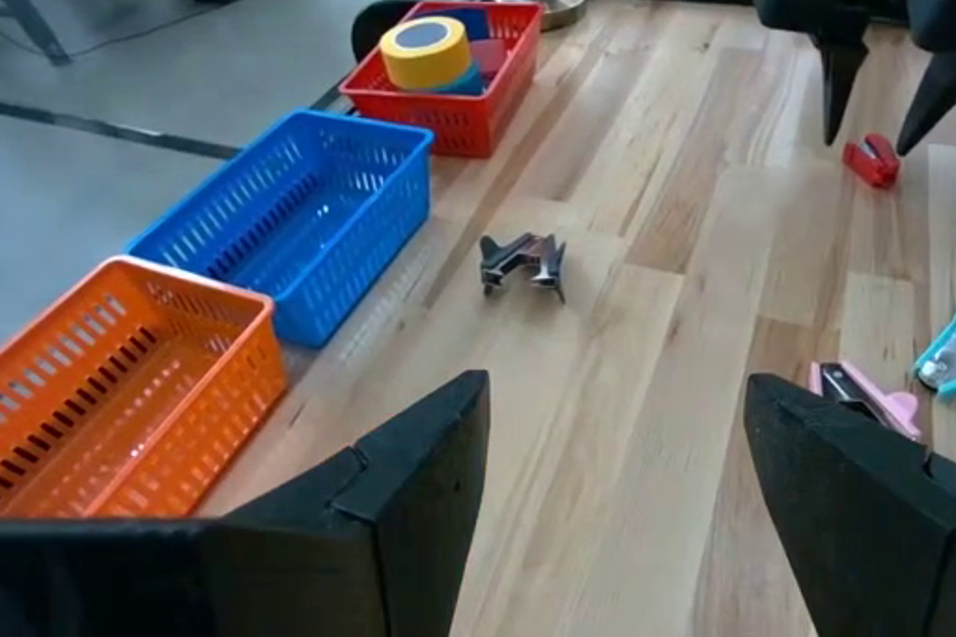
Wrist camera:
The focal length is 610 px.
> Would a small pan to the right move the teal staple remover at <955, 367> closer to the edge of the picture?
no
> Seen from behind a backlit sign showing this photo, does the yellow tape roll appear to the left or right of the pink staple remover at <837, 378>?
right
> Sharing only one half of the picture, left or right, which half would mostly leave out the teal staple remover at <955, 367>?
left
> If a visual-servo error is the pink staple remover at <837, 378>'s pixel position minus the yellow tape roll's, does the x part of that error point right or left?
right
